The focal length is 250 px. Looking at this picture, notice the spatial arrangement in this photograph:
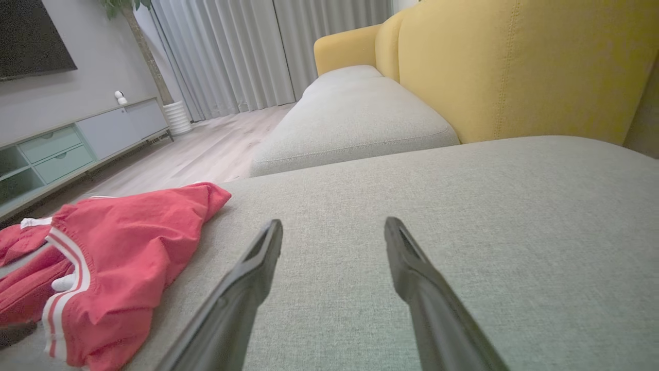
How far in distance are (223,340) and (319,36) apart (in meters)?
3.90

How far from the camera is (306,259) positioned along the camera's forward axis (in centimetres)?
23.6

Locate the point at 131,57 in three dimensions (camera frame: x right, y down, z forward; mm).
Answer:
(-2262, -1695, 2795)

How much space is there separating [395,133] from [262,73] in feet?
11.48

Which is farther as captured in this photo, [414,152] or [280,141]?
[280,141]

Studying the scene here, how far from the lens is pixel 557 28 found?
16.25 inches

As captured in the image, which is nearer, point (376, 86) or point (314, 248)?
point (314, 248)

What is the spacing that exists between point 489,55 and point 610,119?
279 mm

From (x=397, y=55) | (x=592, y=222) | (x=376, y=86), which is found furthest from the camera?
(x=397, y=55)

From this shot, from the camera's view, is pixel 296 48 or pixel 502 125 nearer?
pixel 502 125

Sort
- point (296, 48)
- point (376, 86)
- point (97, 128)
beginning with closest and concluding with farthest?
point (376, 86) < point (97, 128) < point (296, 48)

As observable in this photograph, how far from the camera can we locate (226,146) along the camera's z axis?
2237mm

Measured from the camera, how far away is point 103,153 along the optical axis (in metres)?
2.06

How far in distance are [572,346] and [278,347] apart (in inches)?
7.22

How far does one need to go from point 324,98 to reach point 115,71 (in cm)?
284.8

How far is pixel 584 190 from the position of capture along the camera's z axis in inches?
10.02

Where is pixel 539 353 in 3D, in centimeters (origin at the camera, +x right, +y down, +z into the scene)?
(12.4, 8.7, 14.4)

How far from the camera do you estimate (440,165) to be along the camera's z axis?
35.6 cm

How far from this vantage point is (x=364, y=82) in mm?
1353

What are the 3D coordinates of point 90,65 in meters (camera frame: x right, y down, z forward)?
(-2.294, -1.345, 2.311)

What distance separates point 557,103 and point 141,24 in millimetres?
4162

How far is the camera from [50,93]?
76.75 inches

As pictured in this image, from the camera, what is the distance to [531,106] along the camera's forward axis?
1.589 ft
